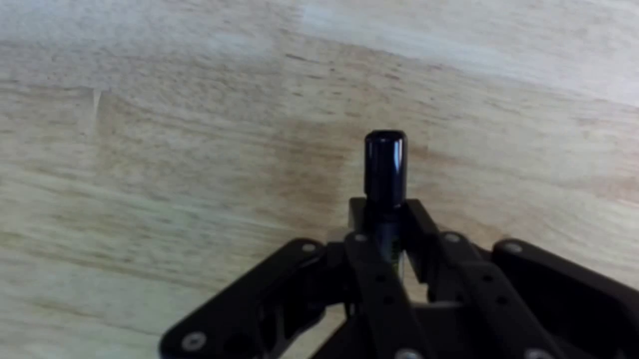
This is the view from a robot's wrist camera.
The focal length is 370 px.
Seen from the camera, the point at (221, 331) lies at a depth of 8.5 cm.
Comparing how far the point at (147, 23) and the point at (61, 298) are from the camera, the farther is the point at (61, 298).
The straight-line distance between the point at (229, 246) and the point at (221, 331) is 14.0 cm.
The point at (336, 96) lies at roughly 20.0 cm from the camera.
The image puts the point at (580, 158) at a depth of 20.6 cm.
